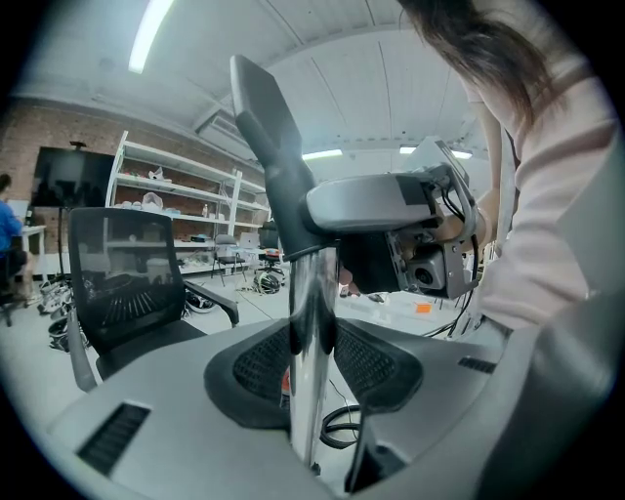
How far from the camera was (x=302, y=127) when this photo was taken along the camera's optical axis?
2395 millimetres

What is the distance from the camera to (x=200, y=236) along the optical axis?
7.599 ft

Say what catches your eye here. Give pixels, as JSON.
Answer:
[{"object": "chrome vacuum wand", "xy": [310, 361]}, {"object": "long black nozzle", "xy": [276, 147]}]

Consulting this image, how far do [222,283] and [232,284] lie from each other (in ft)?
0.625

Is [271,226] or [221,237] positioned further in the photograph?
[271,226]

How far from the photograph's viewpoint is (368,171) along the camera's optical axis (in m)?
3.845

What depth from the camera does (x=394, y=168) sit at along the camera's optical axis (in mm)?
3325

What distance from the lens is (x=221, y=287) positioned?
6.962ft

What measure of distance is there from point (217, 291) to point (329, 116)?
3.352 metres

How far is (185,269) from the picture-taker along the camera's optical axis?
2.047m

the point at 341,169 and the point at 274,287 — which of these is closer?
the point at 274,287

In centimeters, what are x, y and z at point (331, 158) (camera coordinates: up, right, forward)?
(232.0, 51.2, 351.8)

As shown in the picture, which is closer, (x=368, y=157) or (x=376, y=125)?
(x=376, y=125)

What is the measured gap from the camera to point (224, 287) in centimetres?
215.6

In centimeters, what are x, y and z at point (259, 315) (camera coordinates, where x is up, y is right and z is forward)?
(-81.2, -62.2, 161.2)

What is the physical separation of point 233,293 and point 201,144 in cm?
309.2

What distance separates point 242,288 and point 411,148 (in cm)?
356.6

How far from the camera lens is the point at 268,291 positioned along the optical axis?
227.9cm
